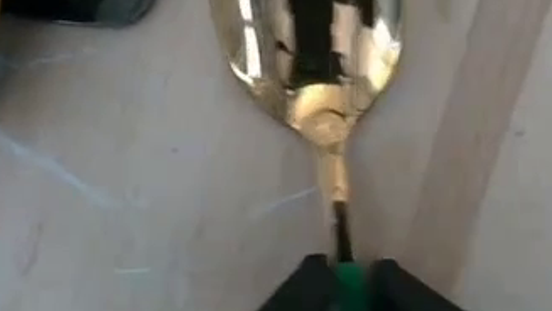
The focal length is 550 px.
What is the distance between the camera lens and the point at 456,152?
3.74 inches

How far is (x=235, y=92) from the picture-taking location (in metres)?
0.098

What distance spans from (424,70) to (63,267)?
0.074 metres

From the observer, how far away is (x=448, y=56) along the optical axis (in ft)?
0.312

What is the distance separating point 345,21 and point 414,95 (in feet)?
0.058

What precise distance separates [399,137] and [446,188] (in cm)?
1.2

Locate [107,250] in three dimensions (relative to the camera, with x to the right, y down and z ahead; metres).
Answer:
(-0.031, 0.017, 0.100)

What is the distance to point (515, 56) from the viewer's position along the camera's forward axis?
0.096 meters

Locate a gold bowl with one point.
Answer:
(303, 7)

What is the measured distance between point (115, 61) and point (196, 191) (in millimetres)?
27

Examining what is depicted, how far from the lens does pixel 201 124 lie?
0.098 metres

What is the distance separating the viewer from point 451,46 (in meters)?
0.095

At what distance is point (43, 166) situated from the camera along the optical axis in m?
0.102

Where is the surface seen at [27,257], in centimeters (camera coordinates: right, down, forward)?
(-4.6, 1.9, 10.3)

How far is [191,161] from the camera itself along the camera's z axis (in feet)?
0.324
